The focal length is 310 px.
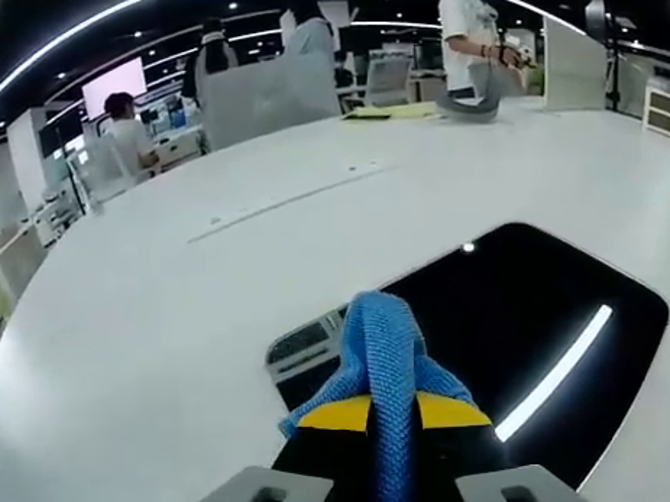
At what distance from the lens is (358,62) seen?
11.491ft

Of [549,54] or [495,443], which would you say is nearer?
[495,443]

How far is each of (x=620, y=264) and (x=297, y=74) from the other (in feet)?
3.513

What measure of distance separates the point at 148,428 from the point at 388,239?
0.227 metres

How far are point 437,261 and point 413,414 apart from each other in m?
0.134

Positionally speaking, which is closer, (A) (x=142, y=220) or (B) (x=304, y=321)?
(B) (x=304, y=321)

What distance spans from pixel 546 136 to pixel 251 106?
879 millimetres

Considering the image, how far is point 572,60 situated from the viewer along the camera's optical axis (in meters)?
0.730

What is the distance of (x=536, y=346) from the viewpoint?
128 mm

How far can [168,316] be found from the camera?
22.0 cm

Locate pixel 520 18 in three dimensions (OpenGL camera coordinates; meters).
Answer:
(3.607, 5.084, -4.149)

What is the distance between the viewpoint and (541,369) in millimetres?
116

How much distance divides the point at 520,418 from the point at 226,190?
47.2cm

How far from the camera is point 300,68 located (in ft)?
3.092

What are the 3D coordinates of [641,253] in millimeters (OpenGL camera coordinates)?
(260, 1, -162)

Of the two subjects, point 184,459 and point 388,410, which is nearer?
point 388,410

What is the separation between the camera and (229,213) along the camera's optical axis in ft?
1.226

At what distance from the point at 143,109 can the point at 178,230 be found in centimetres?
677.7

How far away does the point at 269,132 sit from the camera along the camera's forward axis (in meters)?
0.967

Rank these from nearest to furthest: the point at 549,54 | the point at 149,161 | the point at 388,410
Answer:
1. the point at 388,410
2. the point at 549,54
3. the point at 149,161

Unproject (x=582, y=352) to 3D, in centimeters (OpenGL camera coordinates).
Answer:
(12.7, -5.3, -11.4)

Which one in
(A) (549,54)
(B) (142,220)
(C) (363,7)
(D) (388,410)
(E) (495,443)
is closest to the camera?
(E) (495,443)

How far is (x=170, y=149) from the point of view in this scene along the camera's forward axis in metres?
2.070
